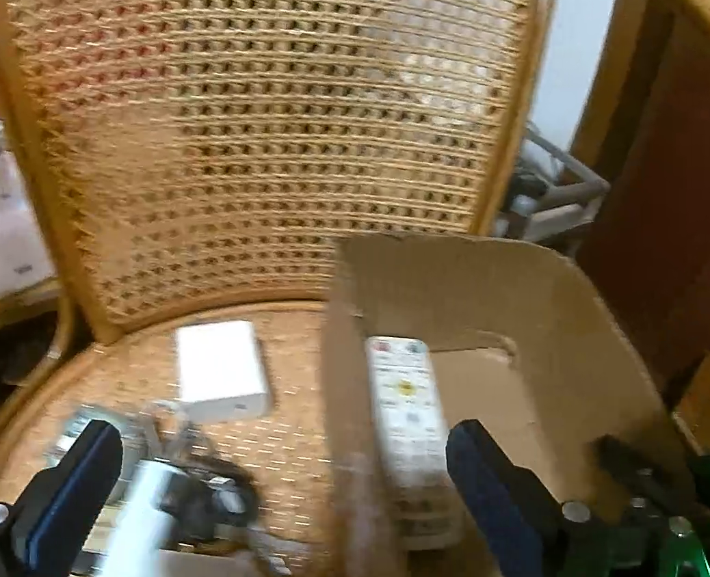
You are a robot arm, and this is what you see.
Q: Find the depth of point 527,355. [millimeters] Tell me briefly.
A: Approximately 312 millimeters.
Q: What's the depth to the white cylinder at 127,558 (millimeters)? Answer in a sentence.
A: I'd estimate 155 millimeters.
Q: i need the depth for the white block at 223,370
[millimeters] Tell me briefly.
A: Estimated at 260 millimeters.
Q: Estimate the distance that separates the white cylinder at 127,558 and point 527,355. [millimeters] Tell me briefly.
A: About 303 millimeters apart.
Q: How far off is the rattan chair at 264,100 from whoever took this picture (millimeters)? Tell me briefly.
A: Depth: 252 millimeters.
